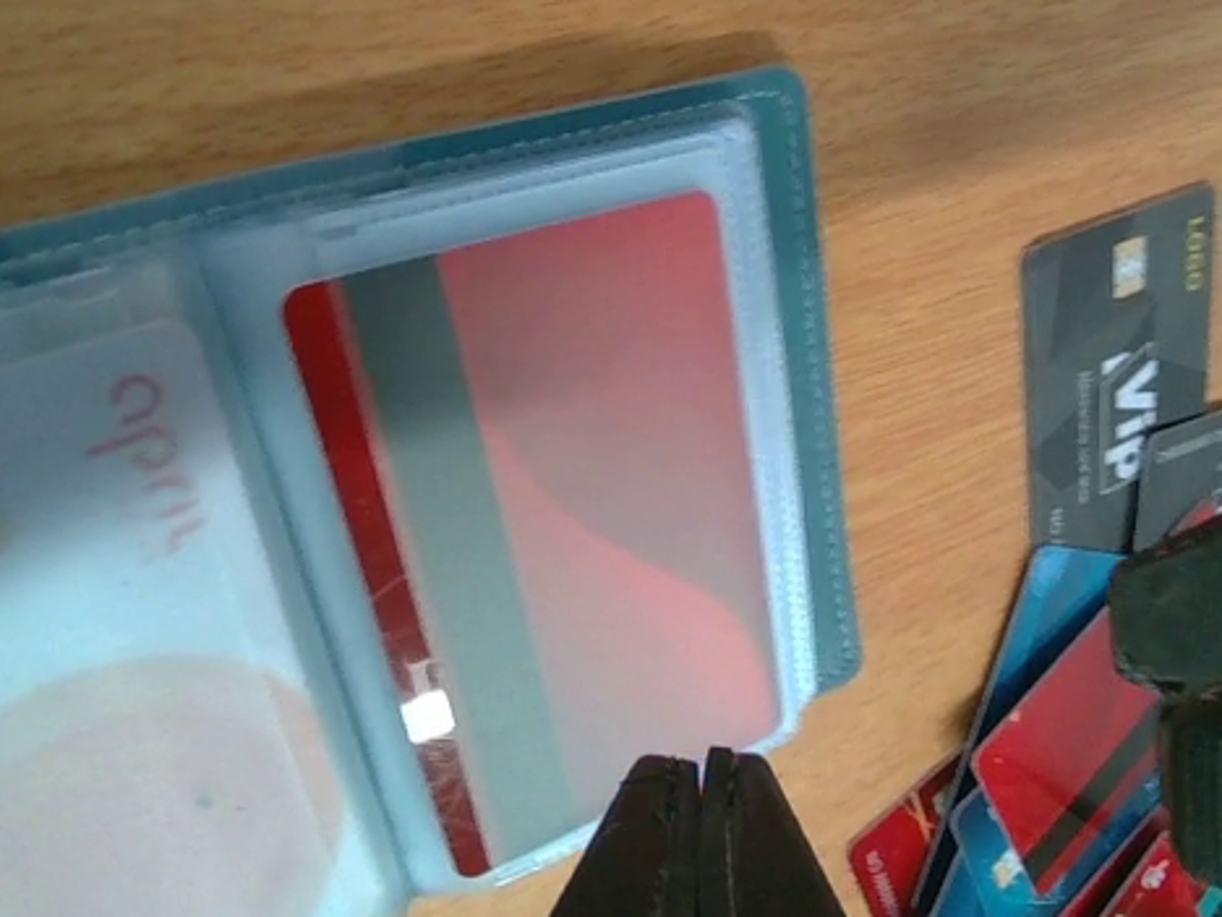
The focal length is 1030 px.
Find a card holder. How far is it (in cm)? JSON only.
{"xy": [338, 505], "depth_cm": 11.6}
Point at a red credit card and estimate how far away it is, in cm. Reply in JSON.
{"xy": [1074, 753], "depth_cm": 22.6}
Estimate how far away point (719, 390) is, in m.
0.137
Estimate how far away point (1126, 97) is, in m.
0.187
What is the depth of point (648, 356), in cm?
13.0
